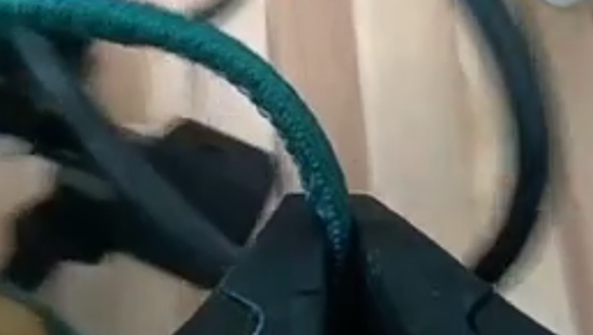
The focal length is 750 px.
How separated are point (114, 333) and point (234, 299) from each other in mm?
241

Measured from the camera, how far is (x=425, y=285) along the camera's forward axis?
78 millimetres

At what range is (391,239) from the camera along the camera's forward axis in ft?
0.294

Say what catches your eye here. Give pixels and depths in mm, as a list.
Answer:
- green loop handle (321, 192): 96 mm

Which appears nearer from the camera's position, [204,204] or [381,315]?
[381,315]

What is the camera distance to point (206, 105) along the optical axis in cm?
33.7

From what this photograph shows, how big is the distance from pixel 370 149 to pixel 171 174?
0.542 ft

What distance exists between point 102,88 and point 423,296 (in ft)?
0.901

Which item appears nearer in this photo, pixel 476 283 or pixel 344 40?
pixel 476 283

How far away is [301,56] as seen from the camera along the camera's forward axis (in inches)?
14.00

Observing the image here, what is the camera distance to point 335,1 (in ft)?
1.214

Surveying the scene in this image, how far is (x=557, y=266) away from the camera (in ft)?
1.164

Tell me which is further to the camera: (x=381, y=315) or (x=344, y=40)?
(x=344, y=40)

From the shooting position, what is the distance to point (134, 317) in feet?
0.992

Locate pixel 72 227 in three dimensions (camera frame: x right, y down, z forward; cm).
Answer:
(-6.1, 1.6, 20.3)

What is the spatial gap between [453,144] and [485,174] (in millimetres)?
21

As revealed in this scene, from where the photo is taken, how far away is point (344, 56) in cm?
36.2

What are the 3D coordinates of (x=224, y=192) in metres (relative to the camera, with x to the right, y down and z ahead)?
(-0.020, 0.007, 0.207)
